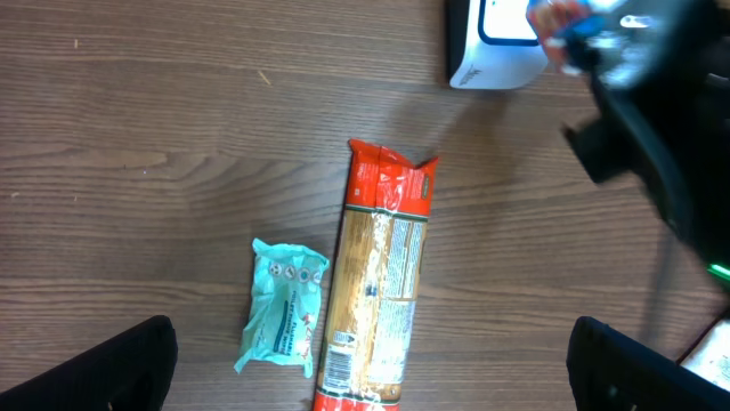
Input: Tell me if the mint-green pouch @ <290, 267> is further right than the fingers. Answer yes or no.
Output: no
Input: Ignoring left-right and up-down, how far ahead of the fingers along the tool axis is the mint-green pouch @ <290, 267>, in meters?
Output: 0.222
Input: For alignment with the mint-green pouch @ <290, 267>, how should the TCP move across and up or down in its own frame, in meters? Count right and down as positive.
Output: -0.073, 0.136
